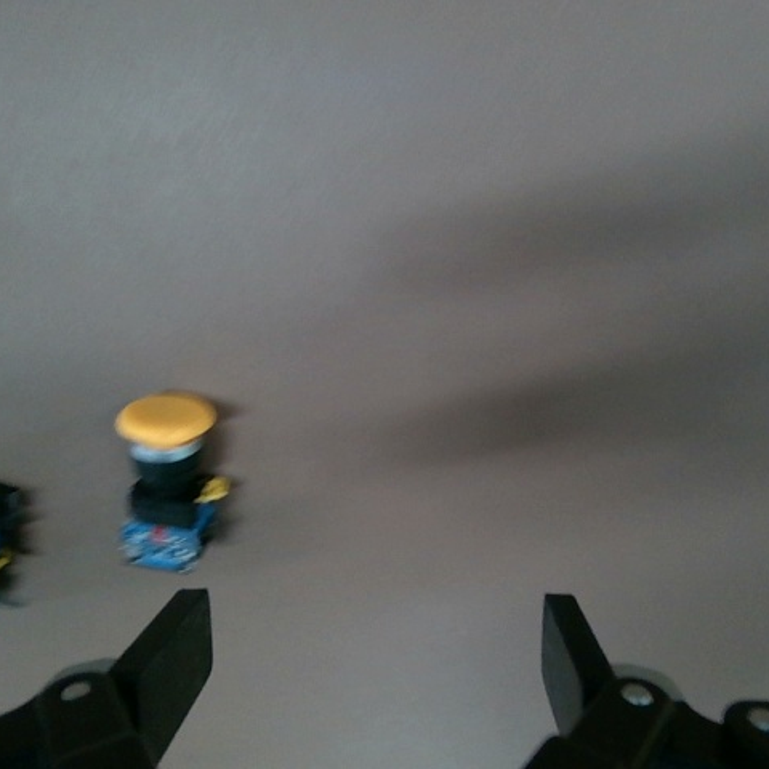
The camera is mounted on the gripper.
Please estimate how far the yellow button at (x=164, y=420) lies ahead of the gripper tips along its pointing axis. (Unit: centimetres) About 10.6 centimetres
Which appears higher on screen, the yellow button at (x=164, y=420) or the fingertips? The yellow button at (x=164, y=420)
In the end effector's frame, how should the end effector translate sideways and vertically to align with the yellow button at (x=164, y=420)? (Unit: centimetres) Left 9.8 centimetres, up 3.4 centimetres
